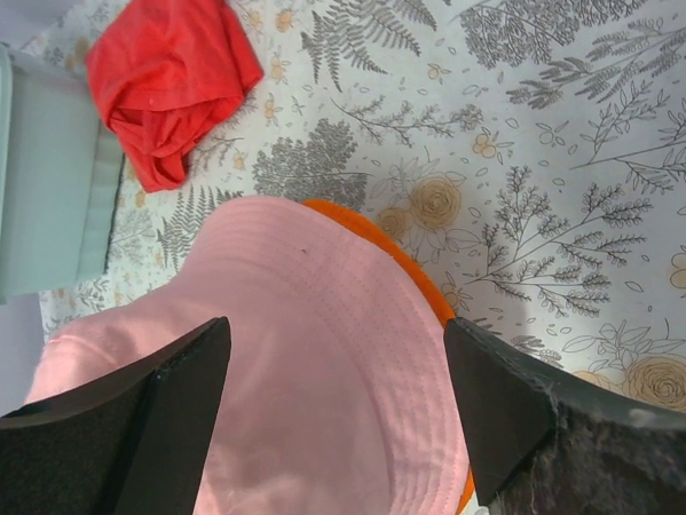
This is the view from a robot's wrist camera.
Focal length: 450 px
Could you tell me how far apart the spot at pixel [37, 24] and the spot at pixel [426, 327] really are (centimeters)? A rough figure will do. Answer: It's about 76 centimeters.
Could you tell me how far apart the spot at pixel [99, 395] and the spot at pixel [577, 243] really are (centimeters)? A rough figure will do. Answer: It's about 28 centimeters.
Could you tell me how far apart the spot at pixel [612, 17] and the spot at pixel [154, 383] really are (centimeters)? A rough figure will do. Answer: It's about 31 centimeters.
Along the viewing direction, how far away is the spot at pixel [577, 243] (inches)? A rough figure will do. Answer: The camera is 11 inches from the spot at pixel [577, 243].
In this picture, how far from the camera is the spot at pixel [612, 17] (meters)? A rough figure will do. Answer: Depth: 0.26 meters.
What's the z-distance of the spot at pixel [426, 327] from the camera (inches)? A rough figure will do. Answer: Estimated at 8 inches.
